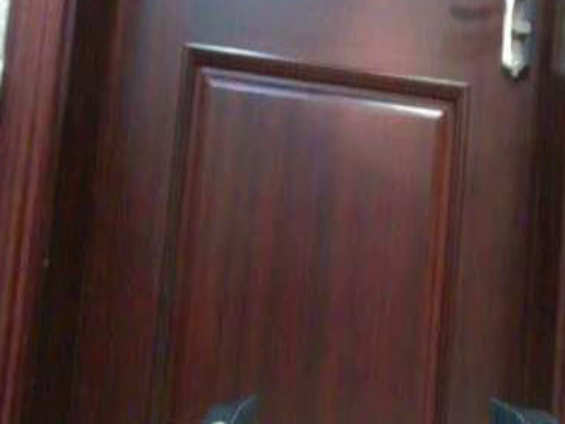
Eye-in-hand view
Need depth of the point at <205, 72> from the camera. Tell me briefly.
The point at <205, 72> sits 0.771 m from the camera.
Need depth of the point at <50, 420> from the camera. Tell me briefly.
The point at <50, 420> sits 0.694 m from the camera.
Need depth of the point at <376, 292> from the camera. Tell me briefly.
The point at <376, 292> sits 0.715 m from the camera.
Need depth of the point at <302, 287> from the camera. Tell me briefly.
The point at <302, 287> sits 0.726 m from the camera.
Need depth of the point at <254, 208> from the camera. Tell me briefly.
The point at <254, 208> sits 0.743 m from the camera.
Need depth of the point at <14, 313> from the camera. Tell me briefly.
The point at <14, 313> sits 0.650 m from the camera.
